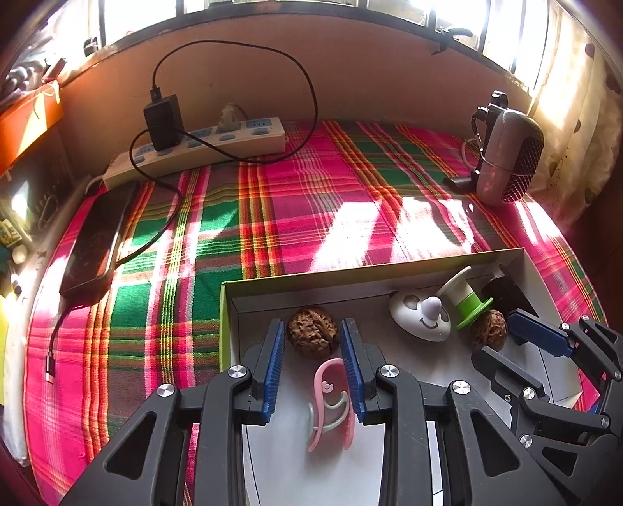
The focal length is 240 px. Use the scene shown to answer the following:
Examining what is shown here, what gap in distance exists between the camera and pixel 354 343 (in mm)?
96

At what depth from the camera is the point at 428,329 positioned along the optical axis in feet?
0.402

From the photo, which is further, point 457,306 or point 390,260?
point 390,260

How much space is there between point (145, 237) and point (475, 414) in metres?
0.255

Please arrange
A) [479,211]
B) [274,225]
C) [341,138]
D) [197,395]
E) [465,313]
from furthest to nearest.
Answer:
[341,138] > [479,211] > [274,225] > [465,313] > [197,395]

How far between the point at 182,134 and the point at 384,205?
0.271 metres

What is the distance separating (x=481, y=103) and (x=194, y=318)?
63.6cm

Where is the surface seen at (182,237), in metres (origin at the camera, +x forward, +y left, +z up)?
(0.183, 0.110, 0.023)

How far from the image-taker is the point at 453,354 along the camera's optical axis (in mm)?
133

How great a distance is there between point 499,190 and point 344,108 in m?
0.283

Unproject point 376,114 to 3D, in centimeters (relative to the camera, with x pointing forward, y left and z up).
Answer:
(36.5, -11.8, 27.3)

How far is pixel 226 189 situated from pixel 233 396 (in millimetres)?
204

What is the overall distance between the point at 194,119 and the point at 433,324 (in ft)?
1.350

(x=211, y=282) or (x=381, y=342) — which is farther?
(x=211, y=282)

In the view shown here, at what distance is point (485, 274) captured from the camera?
161 millimetres

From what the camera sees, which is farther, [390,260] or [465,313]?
[390,260]

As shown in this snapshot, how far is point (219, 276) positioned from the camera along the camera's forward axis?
16.2cm

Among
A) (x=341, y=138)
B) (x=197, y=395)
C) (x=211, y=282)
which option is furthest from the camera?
(x=341, y=138)

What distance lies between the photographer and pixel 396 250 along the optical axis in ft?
0.609

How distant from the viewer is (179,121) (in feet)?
0.778

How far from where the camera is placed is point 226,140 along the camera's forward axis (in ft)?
0.811

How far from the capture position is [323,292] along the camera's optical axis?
5.47 inches

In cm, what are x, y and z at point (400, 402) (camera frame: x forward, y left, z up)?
(6.2, -2.7, -4.3)
